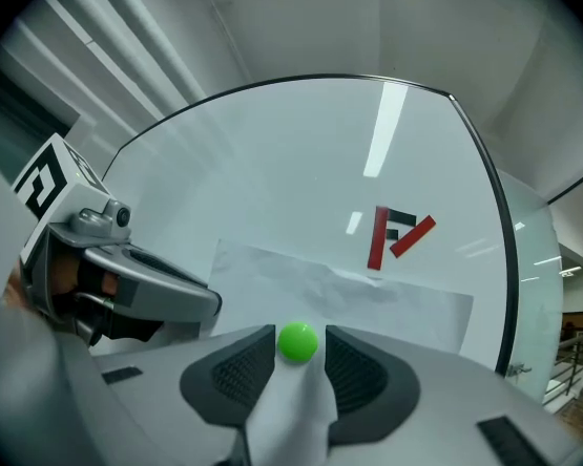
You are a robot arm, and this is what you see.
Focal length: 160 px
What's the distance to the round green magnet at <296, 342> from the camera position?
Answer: 0.101 meters
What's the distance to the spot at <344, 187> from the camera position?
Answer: 0.145 meters
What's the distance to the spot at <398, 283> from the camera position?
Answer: 0.105 meters
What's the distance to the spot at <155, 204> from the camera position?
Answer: 0.211 meters
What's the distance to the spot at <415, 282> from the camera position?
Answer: 0.102 meters
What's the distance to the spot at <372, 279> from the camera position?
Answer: 0.111 meters
